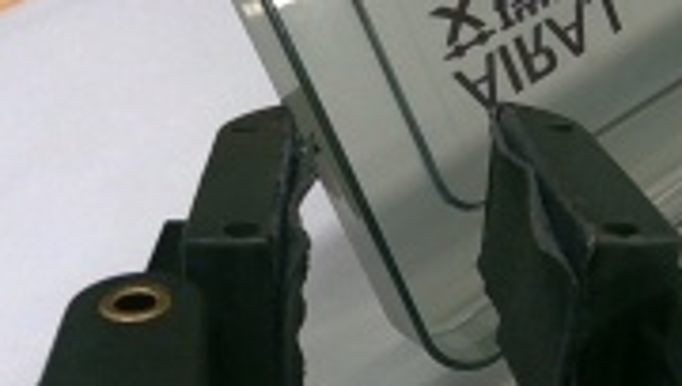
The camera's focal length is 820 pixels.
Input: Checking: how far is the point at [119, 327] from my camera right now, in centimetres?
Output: It's 7.1 cm away.
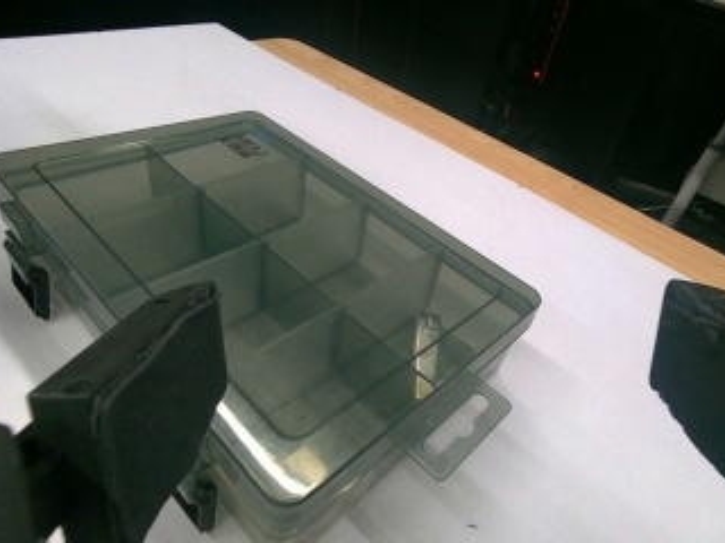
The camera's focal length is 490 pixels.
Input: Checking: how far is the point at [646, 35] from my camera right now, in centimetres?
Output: It's 131.1 cm away.
